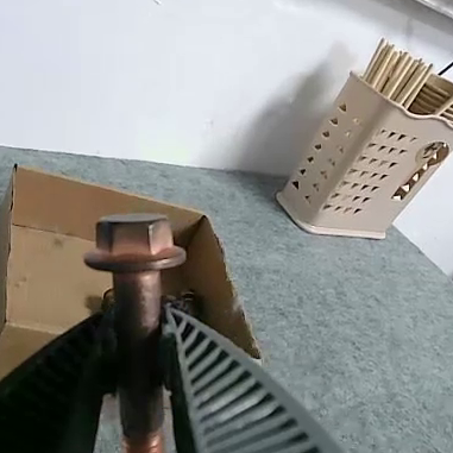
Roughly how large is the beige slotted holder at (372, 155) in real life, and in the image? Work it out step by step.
Real size ≈ 15.3 cm
Edge pixels: (329, 234), (405, 110)
Apparent size = sqrt((405 - 329)^2 + (234 - 110)^2) = 145 px
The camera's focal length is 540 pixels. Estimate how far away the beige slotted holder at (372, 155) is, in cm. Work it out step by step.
Distance = focal length * real size / apparent size = 540 * 15.3 / 145 = 57.0 cm
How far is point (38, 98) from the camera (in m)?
0.47
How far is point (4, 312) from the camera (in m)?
0.27
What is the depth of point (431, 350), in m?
0.50
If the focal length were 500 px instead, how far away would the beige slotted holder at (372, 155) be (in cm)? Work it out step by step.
Distance = focal length * real size / apparent size = 500 * 15.3 / 145 = 52.8 cm
